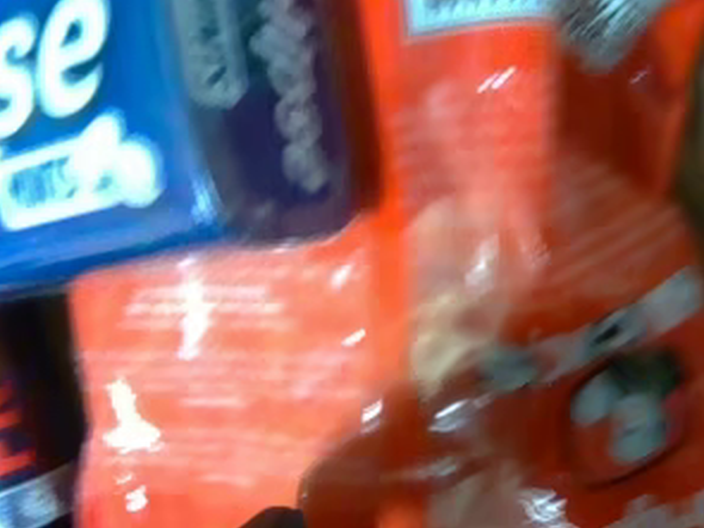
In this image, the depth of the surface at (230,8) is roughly 80 mm.
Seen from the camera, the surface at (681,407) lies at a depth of 87 mm.
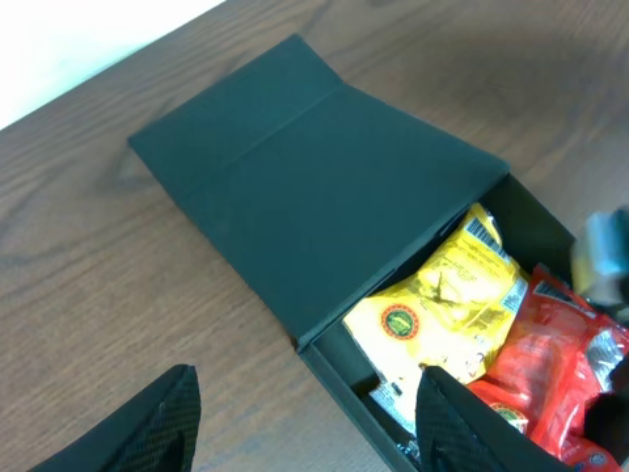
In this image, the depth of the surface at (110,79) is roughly 401 mm.
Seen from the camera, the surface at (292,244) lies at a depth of 305 mm.
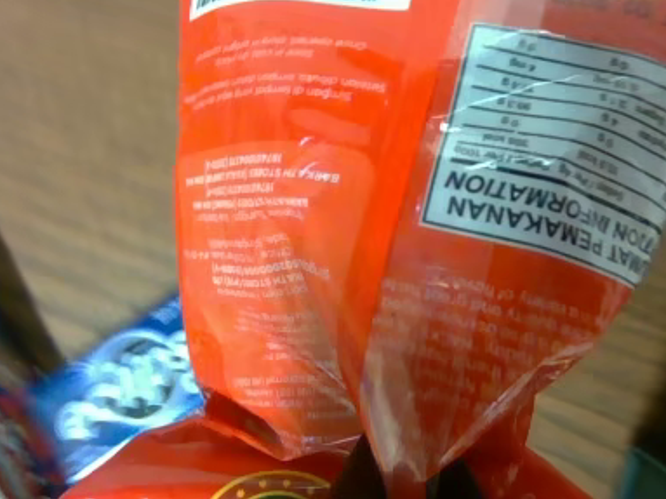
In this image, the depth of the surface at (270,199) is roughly 88 mm.
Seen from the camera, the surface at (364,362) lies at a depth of 75 mm.
